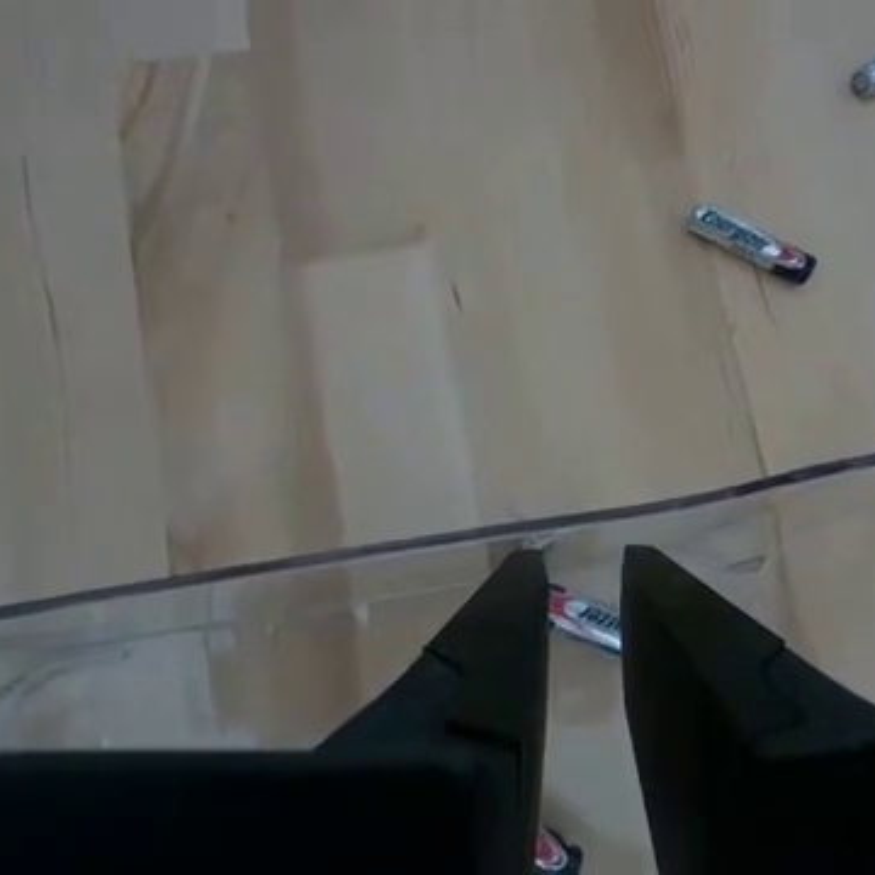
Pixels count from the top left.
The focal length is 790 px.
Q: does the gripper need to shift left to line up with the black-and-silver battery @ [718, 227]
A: Nope.
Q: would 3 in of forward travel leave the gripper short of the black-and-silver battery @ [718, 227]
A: Yep.
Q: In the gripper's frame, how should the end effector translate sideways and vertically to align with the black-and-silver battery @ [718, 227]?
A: Right 2.5 in, up 1.2 in.
